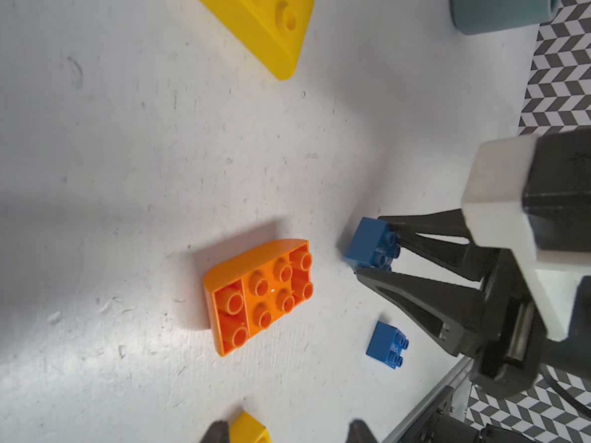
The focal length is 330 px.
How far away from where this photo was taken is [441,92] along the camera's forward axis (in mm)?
356

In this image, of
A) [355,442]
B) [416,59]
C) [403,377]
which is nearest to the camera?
[355,442]

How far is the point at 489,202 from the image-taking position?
4.99 inches

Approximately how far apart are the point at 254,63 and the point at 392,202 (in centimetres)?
18.8

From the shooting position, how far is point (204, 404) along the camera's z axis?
168 millimetres

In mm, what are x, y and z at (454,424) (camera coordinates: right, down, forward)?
(219, 266, 477)

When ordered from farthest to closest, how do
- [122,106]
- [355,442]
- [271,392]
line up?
[271,392] > [122,106] > [355,442]

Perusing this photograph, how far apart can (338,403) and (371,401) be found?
0.241ft

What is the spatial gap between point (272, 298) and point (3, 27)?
0.137 metres

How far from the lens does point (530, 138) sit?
0.129 meters

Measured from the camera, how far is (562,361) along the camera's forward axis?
18.3cm

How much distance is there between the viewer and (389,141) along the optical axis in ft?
0.932

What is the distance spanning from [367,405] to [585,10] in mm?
776

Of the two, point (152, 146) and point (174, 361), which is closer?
point (152, 146)

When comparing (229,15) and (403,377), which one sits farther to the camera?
(403,377)

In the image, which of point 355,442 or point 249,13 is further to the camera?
point 249,13

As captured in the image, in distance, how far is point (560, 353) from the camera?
0.182m

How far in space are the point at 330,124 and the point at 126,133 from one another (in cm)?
13.1

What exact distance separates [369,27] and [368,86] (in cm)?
3.5

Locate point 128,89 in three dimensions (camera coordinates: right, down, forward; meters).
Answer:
(-0.060, -0.044, 0.117)

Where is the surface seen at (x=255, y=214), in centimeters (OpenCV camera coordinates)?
(-2.1, -0.3, 17.7)

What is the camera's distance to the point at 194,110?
0.456ft

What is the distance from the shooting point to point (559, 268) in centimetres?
13.3
